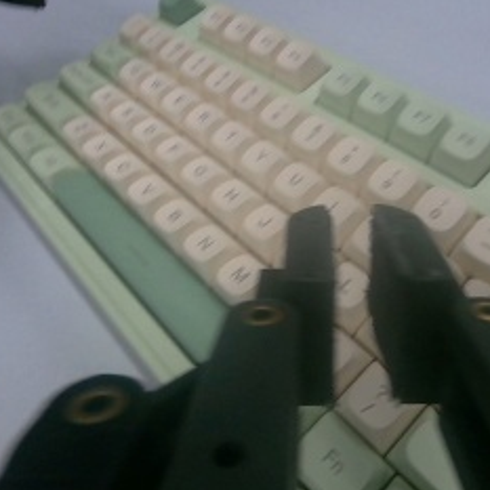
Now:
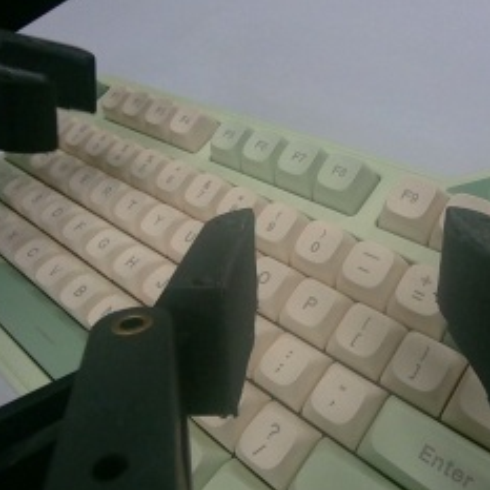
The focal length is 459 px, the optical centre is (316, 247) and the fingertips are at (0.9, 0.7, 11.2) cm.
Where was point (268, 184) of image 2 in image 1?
[378, 138]
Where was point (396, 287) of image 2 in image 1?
out of view
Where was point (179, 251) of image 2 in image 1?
[285, 194]
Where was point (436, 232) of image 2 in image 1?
out of view
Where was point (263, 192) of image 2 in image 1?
[376, 147]
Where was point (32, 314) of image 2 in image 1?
[121, 229]
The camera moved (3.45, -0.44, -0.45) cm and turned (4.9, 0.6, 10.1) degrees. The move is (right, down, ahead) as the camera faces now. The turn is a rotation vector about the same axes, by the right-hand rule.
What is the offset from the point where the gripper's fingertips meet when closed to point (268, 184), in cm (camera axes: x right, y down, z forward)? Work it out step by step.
Same point in image 1: (378, 138)
Lens distortion: small
Corrected for the turn = (378, 138) rotated by (-4.9, -0.6, -10.1) degrees = (356, 170)
Parallax in x = 356 - 268 = 88 px
Pixels from centre = 356 - 316 = 40 px
Depth = (focal length * move right - pixels from centre * move ahead) / parallax = (459 * 3.45 - 40 * (-0.45)) / 88 = (1583.55 - (-18)) / 88 = 1601.55 / 88 = 18.2 cm
Right of the camera = (x - centre x) * depth / focal length = (268 - 316) * 18.2 / 459 = -1.9 cm
Down from the camera = (y - centre y) * depth / focal length = (184 - 247) * 18.2 / 459 = -2.5 cm
Offset = (right, down, depth) - fingertips = (-1.9, -2.5, 18.2) - (0.9, 0.7, 11.2) = (-2.8, -3.2, 7.0) cm
Between the fingers? no
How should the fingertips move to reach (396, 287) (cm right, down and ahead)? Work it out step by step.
Same point in image 1: out of view, so can't triangulate
Depth by eye: about 13.7 cm
Right of the camera = (x - centre x) * depth / focal length = (396 - 316) * 13.7 / 459 = 2.4 cm
Down from the camera = (y - centre y) * depth / focal length = (287 - 247) * 13.7 / 459 = 1.2 cm
Offset = (right, down, depth) - fingertips = (2.4, 1.2, 13.7) - (0.9, 0.7, 11.2) = (1.5, 0.5, 2.5) cm
Between the fingers? no
